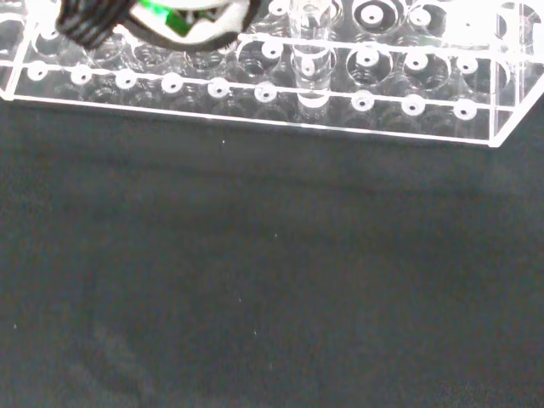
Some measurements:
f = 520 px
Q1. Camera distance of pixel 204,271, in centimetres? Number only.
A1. 23.7

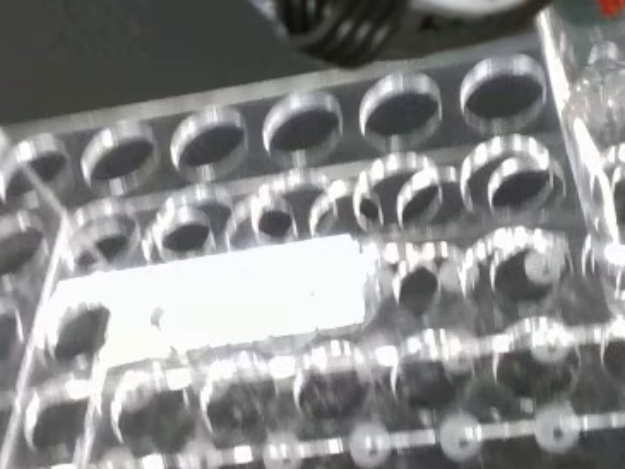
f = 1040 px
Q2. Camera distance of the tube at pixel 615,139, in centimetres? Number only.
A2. 16.9

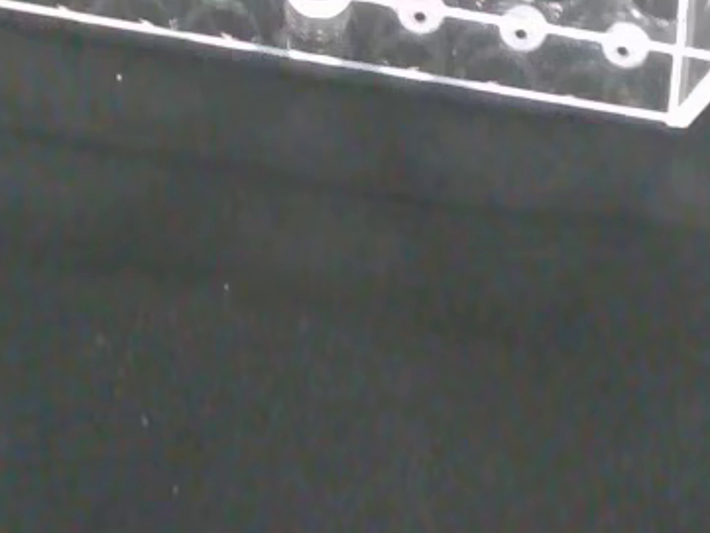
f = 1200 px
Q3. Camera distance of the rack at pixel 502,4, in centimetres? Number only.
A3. 26.9

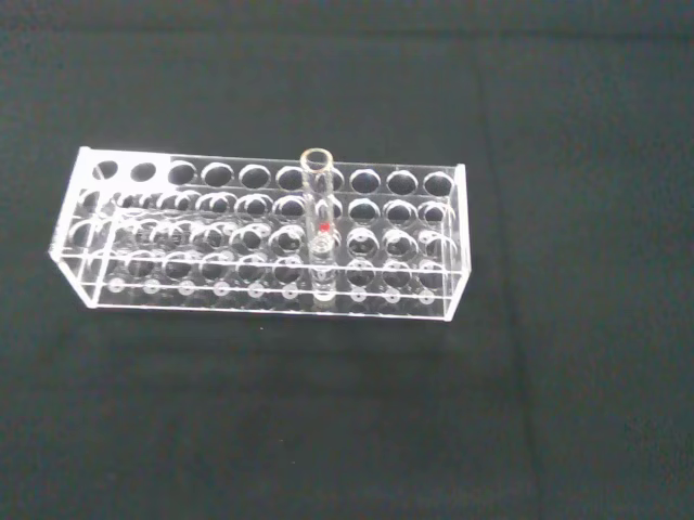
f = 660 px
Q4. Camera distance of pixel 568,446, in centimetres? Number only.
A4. 41.9

